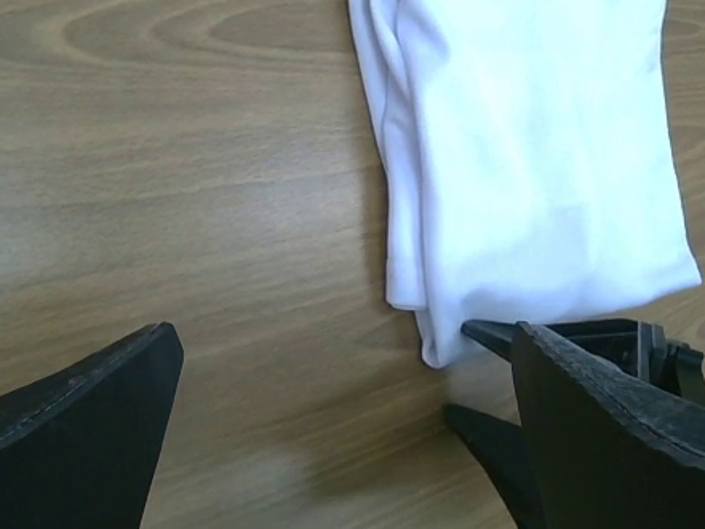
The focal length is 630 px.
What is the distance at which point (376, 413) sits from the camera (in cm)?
29.4

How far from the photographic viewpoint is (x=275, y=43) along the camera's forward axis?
277mm

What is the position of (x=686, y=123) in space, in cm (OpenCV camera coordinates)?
(22.9, -9.7, 42.1)

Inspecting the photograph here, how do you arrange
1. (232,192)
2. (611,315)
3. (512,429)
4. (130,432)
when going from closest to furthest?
(130,432), (232,192), (512,429), (611,315)

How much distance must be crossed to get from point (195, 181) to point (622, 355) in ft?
0.612

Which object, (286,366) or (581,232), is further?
(581,232)

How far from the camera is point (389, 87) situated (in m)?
0.287

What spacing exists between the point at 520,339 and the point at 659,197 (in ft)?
0.873

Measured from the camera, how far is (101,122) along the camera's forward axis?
241 mm

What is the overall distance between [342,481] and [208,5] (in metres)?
0.216

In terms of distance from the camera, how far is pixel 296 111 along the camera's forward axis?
0.281 meters

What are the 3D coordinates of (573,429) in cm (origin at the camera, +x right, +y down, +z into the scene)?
(3.9, 2.9, 10.8)

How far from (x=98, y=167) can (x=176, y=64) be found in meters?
0.053

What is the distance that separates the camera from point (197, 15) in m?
0.261

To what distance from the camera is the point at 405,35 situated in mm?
278

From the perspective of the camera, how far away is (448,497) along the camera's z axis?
0.312 metres

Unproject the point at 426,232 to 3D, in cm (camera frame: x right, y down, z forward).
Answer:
(3.4, -1.5, 28.6)

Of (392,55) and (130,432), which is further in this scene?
(392,55)

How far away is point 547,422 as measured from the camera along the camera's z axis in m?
0.123

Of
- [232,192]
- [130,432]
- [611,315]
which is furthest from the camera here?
[611,315]

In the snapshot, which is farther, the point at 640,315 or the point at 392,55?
the point at 640,315

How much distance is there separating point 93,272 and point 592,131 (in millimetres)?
260

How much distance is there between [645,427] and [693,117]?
41.4cm
